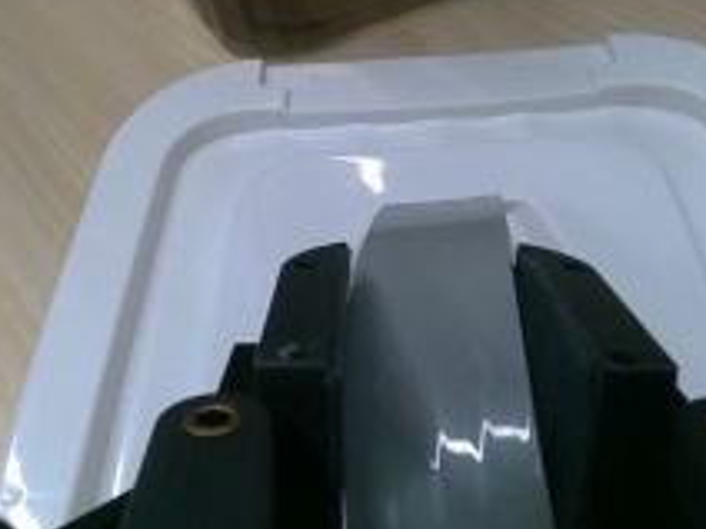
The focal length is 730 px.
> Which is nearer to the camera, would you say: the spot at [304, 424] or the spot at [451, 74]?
the spot at [304, 424]
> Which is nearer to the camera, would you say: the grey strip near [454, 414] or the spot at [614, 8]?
the grey strip near [454, 414]
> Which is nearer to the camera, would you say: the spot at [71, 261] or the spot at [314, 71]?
the spot at [71, 261]
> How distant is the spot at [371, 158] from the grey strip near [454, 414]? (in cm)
around 12.1 centimetres
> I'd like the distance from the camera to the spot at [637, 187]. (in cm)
around 18.4 centimetres
